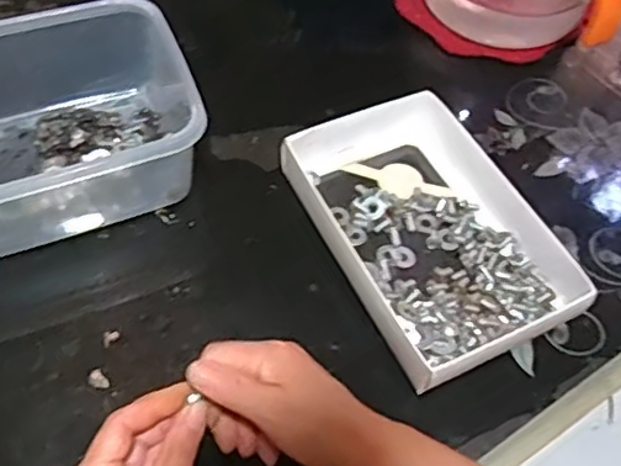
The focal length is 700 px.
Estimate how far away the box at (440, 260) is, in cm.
53.0
